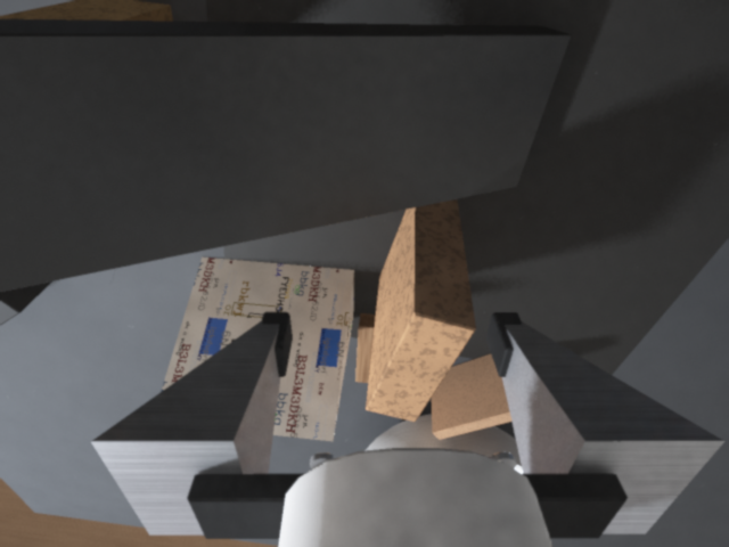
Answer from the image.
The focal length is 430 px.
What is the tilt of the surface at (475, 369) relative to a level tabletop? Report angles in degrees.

90

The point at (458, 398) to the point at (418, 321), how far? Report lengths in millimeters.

176

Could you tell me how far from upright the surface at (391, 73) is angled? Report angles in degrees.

56

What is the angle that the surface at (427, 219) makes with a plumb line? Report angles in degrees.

0

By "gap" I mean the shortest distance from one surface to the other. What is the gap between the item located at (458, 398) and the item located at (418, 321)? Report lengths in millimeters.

89

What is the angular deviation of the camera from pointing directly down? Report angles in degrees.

39

